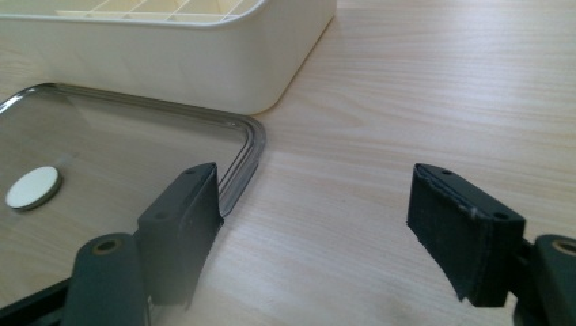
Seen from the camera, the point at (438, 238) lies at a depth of 0.09m.
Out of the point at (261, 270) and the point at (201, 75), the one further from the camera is the point at (201, 75).
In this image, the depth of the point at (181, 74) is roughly 0.21m.
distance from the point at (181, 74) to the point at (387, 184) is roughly 0.16m
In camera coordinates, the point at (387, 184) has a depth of 0.17m.
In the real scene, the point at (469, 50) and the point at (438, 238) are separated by 0.21m, point to point.
